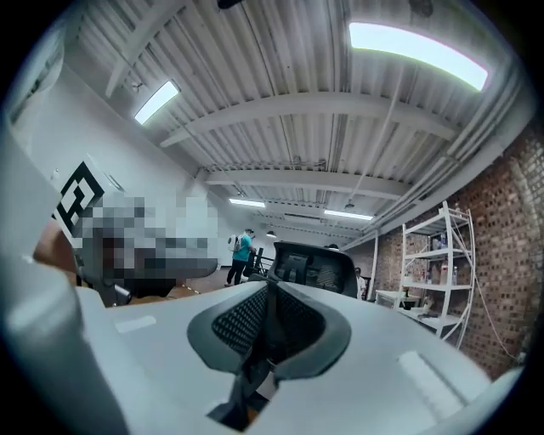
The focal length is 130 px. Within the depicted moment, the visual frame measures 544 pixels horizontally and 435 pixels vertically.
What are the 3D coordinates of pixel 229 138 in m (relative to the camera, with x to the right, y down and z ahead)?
(-0.931, -1.632, 2.316)

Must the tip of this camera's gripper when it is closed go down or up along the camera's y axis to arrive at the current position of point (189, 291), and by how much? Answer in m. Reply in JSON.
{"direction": "down", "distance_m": 1.411}

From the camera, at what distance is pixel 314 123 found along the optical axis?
1652mm

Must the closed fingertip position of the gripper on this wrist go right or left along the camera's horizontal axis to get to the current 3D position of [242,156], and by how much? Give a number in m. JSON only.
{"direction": "left", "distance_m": 0.733}

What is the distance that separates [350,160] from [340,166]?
0.273m

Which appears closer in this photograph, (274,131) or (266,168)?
(274,131)

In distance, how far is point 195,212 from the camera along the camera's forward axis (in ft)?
11.747

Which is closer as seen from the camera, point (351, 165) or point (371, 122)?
point (371, 122)

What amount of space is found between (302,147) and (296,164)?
1.640 feet

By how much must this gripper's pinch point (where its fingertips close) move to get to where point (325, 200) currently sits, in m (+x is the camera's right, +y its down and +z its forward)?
(1.598, -0.590, 3.736)

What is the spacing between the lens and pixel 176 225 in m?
3.153

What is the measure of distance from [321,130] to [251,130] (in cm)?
122.4

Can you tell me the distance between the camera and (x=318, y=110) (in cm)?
119.4

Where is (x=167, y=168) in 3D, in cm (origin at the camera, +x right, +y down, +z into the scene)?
(-277.6, -128.1, 262.8)

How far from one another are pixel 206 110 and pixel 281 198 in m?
3.328

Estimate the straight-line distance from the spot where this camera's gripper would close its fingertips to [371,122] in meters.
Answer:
2.311

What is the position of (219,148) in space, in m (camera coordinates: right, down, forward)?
(-1.269, -1.625, 2.637)

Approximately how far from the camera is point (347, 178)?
2.445m

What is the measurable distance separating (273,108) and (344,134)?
118.2cm

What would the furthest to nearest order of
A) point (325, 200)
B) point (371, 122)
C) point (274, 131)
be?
point (325, 200) → point (274, 131) → point (371, 122)

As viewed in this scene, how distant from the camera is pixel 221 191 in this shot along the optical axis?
433.4 cm

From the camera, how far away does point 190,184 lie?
3.402 metres

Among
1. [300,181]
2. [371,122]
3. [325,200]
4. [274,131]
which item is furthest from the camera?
[325,200]

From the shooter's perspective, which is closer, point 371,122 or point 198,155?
point 371,122

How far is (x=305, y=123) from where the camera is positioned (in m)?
1.700

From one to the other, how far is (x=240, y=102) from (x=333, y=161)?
195.2 cm

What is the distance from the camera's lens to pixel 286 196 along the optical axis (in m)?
4.229
